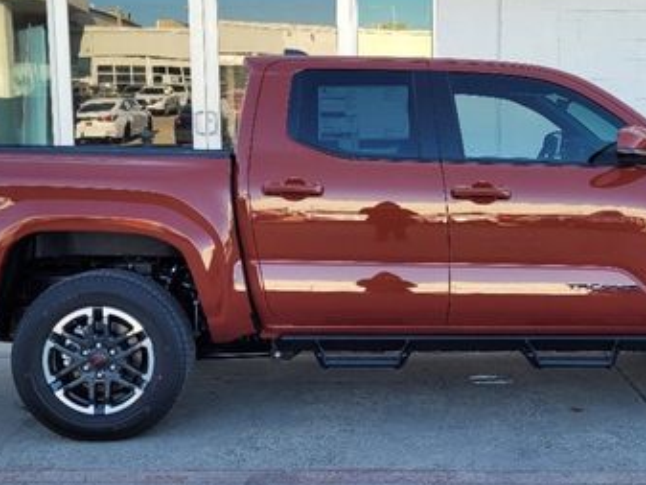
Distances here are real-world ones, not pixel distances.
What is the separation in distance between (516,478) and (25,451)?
2.43 meters

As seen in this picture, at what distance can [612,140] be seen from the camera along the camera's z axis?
4894 mm

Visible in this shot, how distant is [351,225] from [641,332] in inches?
63.5

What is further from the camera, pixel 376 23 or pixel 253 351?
pixel 376 23

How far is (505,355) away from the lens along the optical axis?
21.7 feet

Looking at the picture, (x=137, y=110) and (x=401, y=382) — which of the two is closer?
(x=401, y=382)

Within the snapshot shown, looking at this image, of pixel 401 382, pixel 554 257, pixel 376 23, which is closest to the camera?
pixel 554 257

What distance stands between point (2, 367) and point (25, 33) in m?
5.12

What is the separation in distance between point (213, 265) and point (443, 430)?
1479mm

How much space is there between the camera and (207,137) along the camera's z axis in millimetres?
10760

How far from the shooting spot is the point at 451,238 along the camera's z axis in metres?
4.84

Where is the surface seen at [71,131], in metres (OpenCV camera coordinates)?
(-2.72, -1.22, 10.87)

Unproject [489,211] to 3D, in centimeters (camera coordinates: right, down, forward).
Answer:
(84, -15, 481)

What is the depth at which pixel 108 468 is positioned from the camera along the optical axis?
4721 mm

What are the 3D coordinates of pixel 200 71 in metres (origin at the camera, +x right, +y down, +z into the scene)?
(-1.32, -1.85, 10.62)

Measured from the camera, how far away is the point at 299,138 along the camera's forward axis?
498cm

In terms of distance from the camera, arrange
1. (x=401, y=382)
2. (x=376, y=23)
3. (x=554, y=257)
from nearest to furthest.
(x=554, y=257) < (x=401, y=382) < (x=376, y=23)

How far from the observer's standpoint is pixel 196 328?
529 cm

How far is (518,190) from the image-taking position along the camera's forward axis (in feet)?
15.8

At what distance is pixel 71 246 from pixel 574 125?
2.68 metres

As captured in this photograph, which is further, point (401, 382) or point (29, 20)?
point (29, 20)

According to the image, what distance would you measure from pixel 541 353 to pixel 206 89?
630 cm

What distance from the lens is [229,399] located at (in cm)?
577
